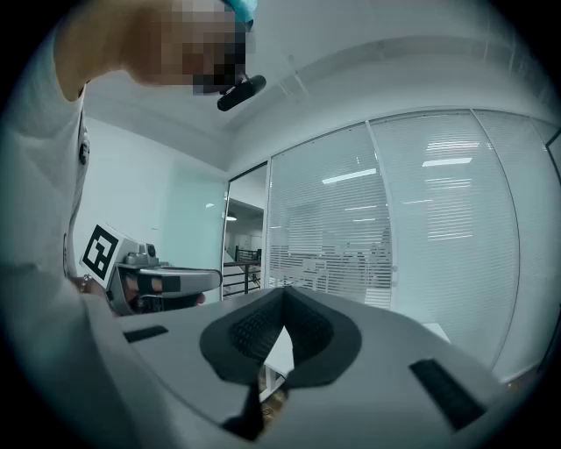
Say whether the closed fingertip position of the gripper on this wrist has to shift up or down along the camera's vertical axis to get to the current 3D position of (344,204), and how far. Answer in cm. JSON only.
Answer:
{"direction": "up", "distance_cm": 18.2}

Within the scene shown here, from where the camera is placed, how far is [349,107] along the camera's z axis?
95.7 cm

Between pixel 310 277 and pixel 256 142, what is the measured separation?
182.2 centimetres

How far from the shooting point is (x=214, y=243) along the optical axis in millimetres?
1854

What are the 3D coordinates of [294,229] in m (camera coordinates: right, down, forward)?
(0.114, 0.064, 1.159)

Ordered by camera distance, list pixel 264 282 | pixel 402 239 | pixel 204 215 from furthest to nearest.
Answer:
pixel 204 215
pixel 264 282
pixel 402 239

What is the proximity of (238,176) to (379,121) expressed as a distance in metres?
1.82

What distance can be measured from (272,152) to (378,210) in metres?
1.27

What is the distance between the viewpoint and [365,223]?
2.696 ft

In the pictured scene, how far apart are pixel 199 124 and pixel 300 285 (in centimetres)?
270.5

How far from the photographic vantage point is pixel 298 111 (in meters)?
1.32

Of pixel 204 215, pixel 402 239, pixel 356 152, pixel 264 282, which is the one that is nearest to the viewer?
pixel 402 239

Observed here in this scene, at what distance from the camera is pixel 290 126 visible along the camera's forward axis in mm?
1359

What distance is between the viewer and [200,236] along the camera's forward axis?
1.72 metres

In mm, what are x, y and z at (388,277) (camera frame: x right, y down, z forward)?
(684, 356, 678)

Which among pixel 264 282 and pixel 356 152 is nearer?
pixel 356 152

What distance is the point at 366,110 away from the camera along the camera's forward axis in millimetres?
855

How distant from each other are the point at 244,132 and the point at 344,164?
5.970ft

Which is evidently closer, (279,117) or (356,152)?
(356,152)

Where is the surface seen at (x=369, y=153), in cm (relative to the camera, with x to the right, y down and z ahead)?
(67.0, -53.0, 84.2)

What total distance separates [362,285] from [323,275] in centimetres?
28.9

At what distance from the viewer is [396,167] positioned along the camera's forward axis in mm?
718

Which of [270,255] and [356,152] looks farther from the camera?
[270,255]

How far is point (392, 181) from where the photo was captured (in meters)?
0.73

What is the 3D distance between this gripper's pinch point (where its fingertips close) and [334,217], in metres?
0.95

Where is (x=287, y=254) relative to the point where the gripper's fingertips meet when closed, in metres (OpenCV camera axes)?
(0.060, 0.241, 1.062)

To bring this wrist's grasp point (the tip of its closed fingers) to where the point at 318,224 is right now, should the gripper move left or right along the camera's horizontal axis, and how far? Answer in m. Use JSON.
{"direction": "right", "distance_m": 0.298}
